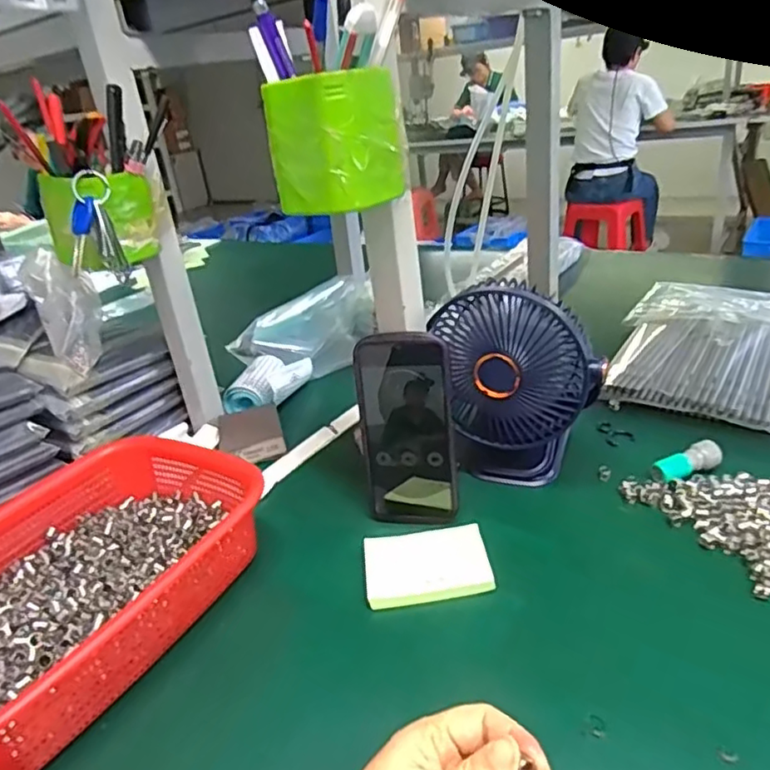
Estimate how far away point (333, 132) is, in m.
0.380
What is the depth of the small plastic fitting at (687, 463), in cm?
55.4
